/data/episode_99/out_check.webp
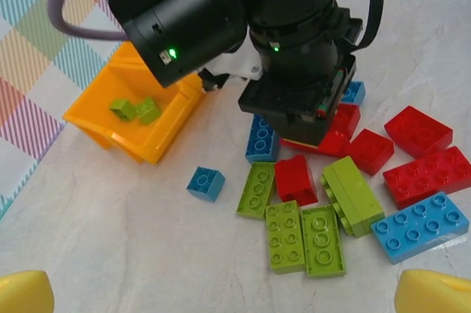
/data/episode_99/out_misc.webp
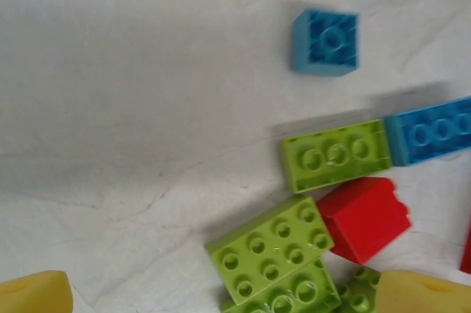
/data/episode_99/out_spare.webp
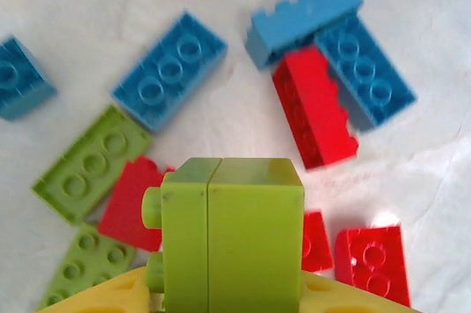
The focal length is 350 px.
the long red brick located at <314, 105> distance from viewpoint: 183 mm
